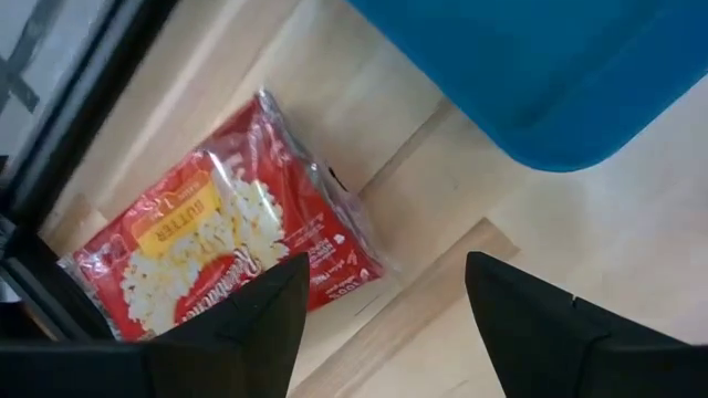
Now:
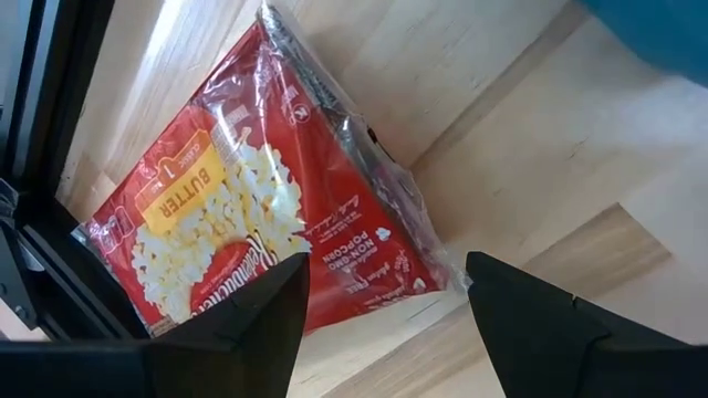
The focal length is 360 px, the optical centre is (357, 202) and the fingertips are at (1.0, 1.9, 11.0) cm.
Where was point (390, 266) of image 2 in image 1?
[344, 261]
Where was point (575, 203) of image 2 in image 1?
[461, 218]
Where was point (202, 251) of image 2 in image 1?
[191, 268]
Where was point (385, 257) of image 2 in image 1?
[341, 255]
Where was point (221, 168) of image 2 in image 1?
[216, 199]
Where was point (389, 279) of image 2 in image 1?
[344, 271]
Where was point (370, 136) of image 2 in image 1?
[330, 173]
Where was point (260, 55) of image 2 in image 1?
[255, 121]
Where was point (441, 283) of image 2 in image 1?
[380, 271]
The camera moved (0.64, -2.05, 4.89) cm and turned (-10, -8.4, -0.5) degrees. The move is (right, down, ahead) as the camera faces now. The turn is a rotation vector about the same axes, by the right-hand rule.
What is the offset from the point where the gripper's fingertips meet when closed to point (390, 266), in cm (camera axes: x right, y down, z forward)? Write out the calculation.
Match in image 1: (344, 261)
Lens distortion: small
With the camera's turn undone = (344, 261) rotated by (10, 8.4, 0.5) degrees = (397, 198)
Parallax in y = 198 - 266 = -68 px
Pixels from centre = 198 - 202 = -4 px
Depth = (focal length * move down - pixels from centre * move ahead) / parallax = (360 * (-2.05) - (-4) * 4.89) / (-68) = (-738 - (-19.56)) / (-68) = -718.44 / (-68) = 10.6 cm
Right of the camera = (x - centre x) * depth / focal length = (390 - 357) * 10.6 / 360 = 1.0 cm
Down from the camera = (y - centre y) * depth / focal length = (266 - 202) * 10.6 / 360 = 1.9 cm
From the fingertips = (right, down, depth) - fingertips = (1.0, 1.9, 10.6) - (1.0, 1.9, 11.0) = (0.0, 0.0, -0.4) cm
Between the fingers? yes
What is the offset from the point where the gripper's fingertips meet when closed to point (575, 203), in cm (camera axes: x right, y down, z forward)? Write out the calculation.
Match in image 1: (461, 218)
Lens distortion: small
With the camera's turn undone = (461, 218) rotated by (10, 8.4, 0.5) degrees = (522, 155)
Parallax in x = 522 - 575 = -53 px
Pixels from centre = 522 - 357 = 165 px
Depth = (focal length * move right - pixels from centre * move ahead) / parallax = (360 * 0.64 - 165 * 4.89) / (-53) = (230.4 - 806.85) / (-53) = -576.45 / (-53) = 10.9 cm
Right of the camera = (x - centre x) * depth / focal length = (575 - 357) * 10.9 / 360 = 6.6 cm
Down from the camera = (y - centre y) * depth / focal length = (203 - 202) * 10.9 / 360 = 0.0 cm
From the fingertips = (right, down, depth) - fingertips = (6.6, 0.0, 10.9) - (1.0, 1.9, 11.0) = (5.6, -1.9, -0.1) cm
Between the fingers? no
